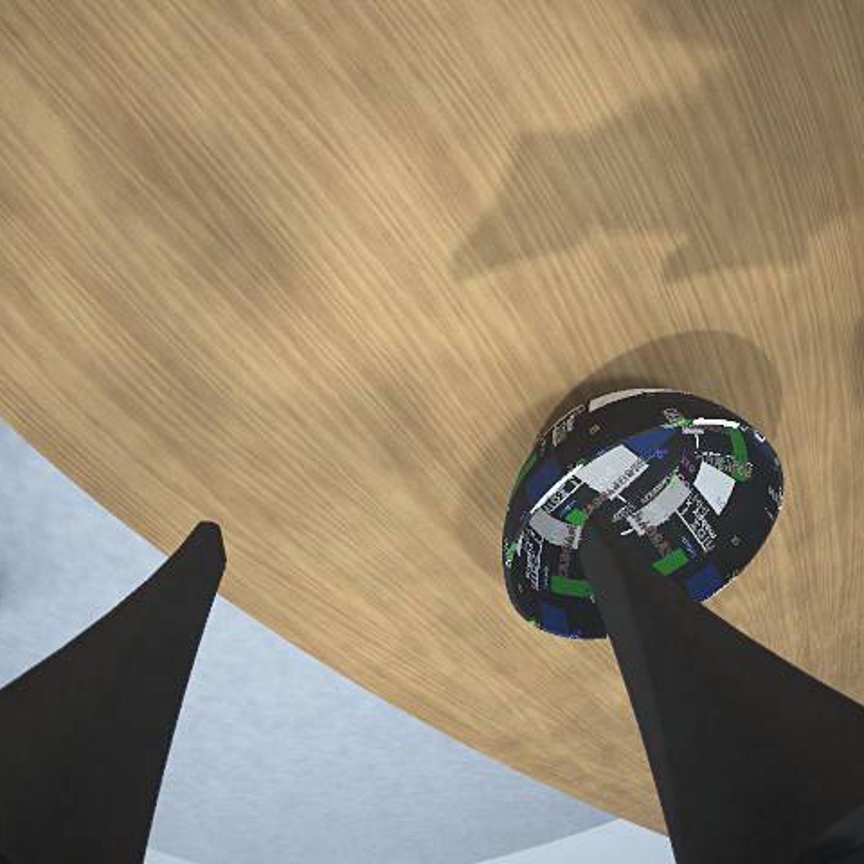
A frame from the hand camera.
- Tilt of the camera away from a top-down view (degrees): 36 deg
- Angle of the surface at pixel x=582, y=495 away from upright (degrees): 90 deg
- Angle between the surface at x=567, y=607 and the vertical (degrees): 13 deg
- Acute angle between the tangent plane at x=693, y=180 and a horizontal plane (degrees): 0 deg
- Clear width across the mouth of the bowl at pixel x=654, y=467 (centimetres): 12 cm
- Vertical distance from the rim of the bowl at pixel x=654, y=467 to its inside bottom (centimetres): 5 cm
